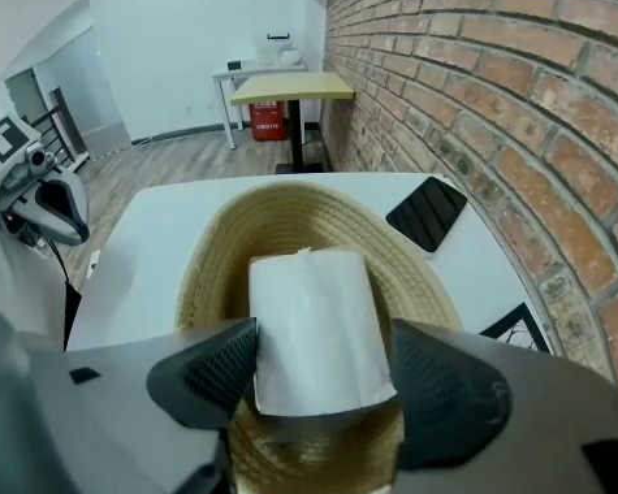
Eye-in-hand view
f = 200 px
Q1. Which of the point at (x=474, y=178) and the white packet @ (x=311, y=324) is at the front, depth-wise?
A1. The white packet @ (x=311, y=324) is closer.

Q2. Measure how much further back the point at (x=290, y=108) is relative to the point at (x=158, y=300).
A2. About 84.0 centimetres.

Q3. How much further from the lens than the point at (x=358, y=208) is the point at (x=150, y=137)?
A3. Estimated 201.3 centimetres.

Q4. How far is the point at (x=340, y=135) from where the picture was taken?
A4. Around 110.2 centimetres.

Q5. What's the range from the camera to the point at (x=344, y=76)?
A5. Depth: 87.8 centimetres.

